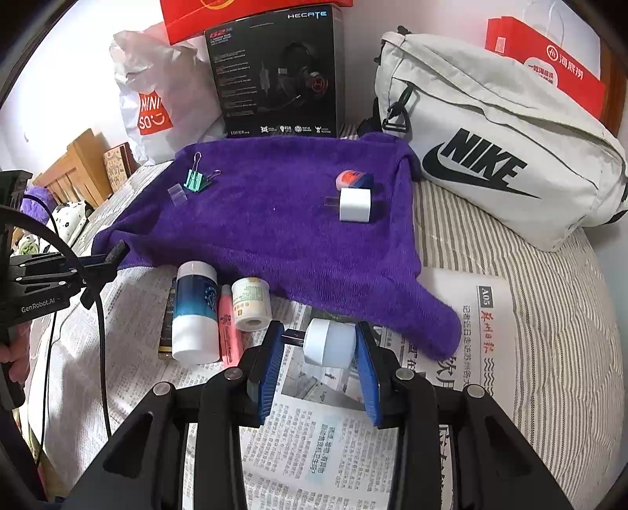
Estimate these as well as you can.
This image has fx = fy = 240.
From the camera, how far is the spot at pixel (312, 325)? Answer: Estimated at 4.5 in.
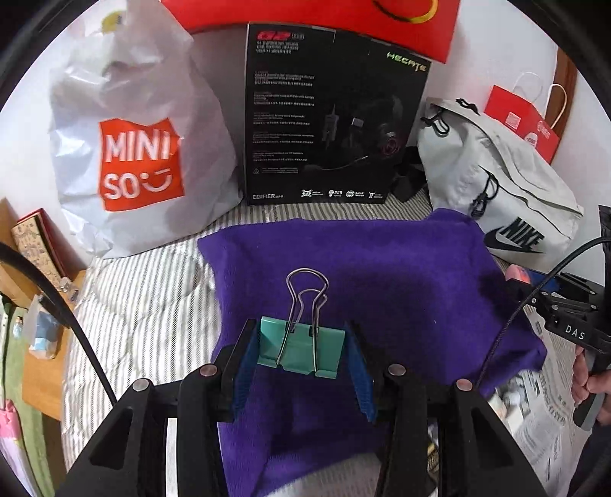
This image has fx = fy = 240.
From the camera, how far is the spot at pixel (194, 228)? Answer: Estimated at 9.8 in.
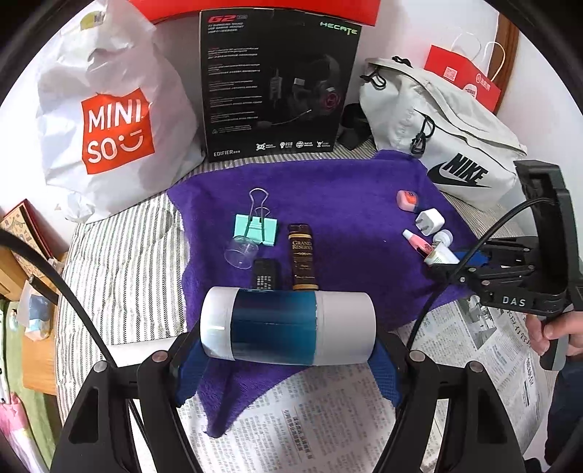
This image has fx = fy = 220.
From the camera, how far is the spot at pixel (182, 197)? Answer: Estimated at 8.5 in.
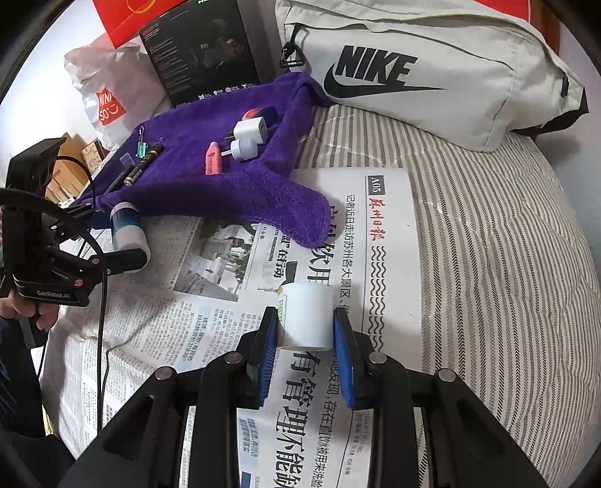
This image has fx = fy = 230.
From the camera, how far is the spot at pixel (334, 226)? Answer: Estimated at 6.2 in.
